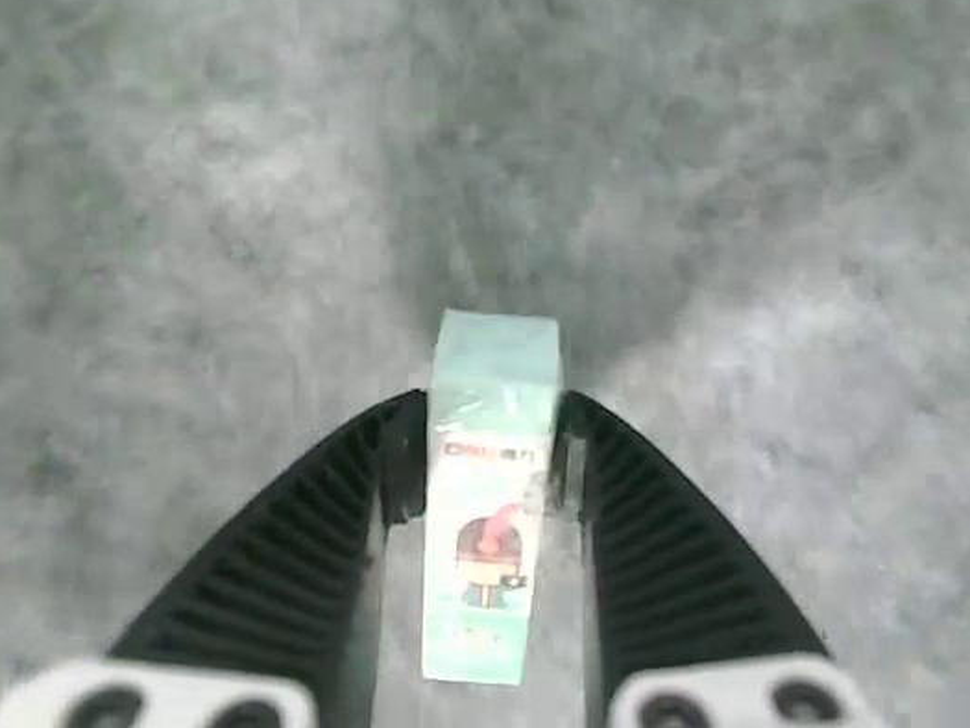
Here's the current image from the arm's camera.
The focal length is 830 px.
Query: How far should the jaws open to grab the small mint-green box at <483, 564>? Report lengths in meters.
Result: 0.017
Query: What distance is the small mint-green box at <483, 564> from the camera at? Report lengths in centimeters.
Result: 12.5
